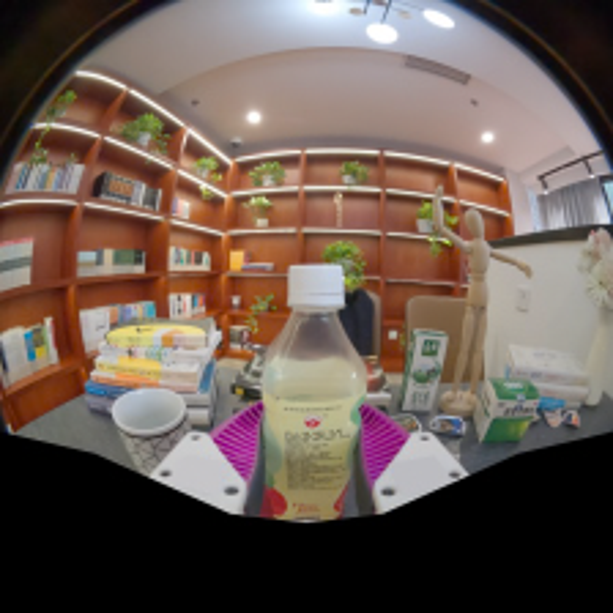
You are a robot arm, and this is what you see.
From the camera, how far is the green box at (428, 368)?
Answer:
The green box at (428, 368) sits about 0.33 metres away.
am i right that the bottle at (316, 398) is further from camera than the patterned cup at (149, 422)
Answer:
no
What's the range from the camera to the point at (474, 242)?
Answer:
It's 0.29 metres away.
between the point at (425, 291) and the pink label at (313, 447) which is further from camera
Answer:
the point at (425, 291)
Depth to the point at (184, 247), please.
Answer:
About 2.08 metres.
